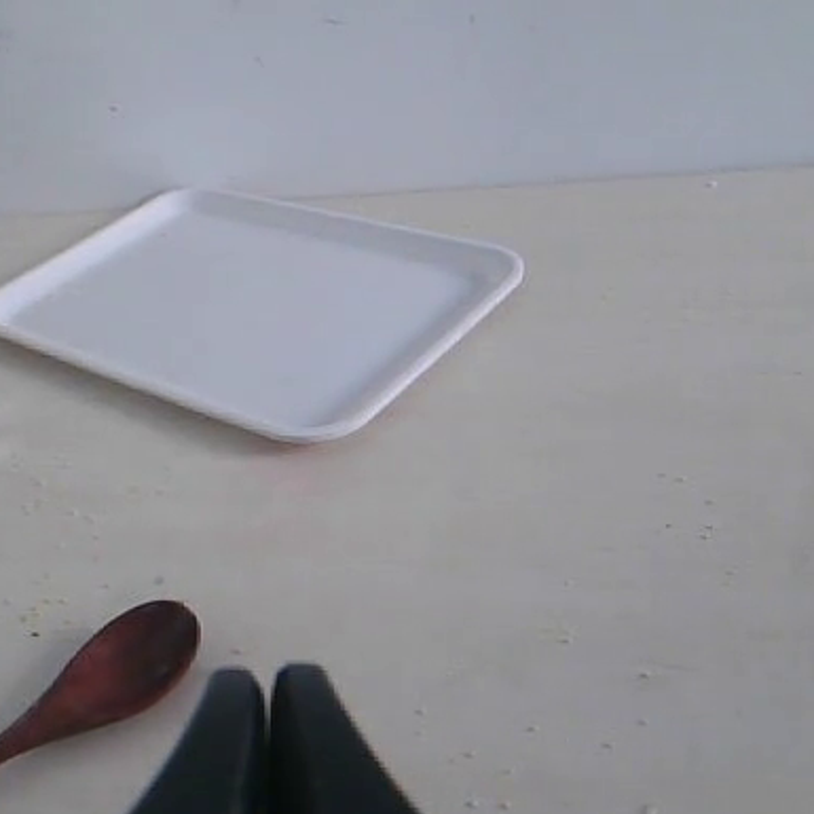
- Tool tip moves 10 in along its heading. Still short of the white rectangular tray at (x=280, y=318) afterwards?
- yep
- Tell me whether the jaws would still fall short of the dark reddish-brown wooden spoon at (x=138, y=656) once pushed 20 in along their axis.
- nope
- Quick one: lateral offset from the jaws to the white rectangular tray at (x=280, y=318)? Answer in a sentence.
- The sideways correction needed to align the end effector with the white rectangular tray at (x=280, y=318) is 0.4 in right.
- By how much, and which way, is the dark reddish-brown wooden spoon at (x=138, y=656) off to the side of the gripper? Answer in a sentence.
- For the fingers to line up with the dark reddish-brown wooden spoon at (x=138, y=656), the hand should shift 1.7 in left.
